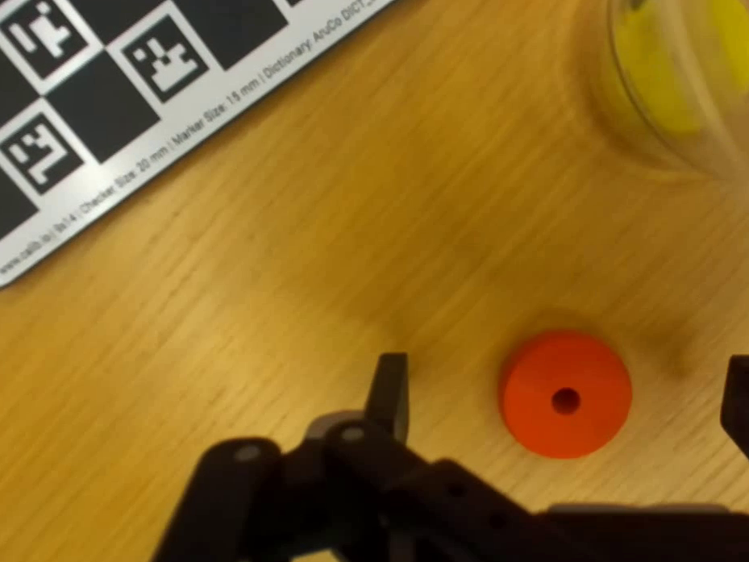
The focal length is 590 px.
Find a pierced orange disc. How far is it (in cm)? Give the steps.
Pixel: (534, 395)
Opposite edges: (498, 394), (631, 394)
Apparent size = 631 − 498 = 133 px
Physical size ≈ 3.7 cm
Distance from the camera = focal length × physical size ÷ apparent size = 590 × 3.7 ÷ 133 = 16.4 cm
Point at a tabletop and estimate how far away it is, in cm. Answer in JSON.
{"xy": [140, 363], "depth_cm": 16.9}
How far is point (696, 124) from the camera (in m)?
0.15
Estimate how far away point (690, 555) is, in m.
0.09
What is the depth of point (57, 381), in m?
0.17
